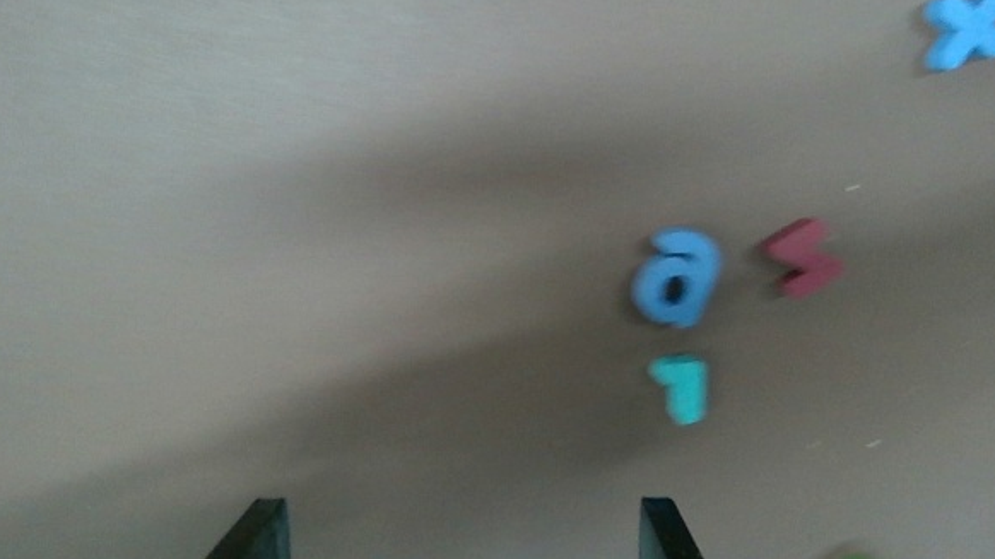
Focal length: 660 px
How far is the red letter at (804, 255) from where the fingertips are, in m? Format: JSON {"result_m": 0.153}
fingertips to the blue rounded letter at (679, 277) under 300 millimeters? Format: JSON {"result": true}
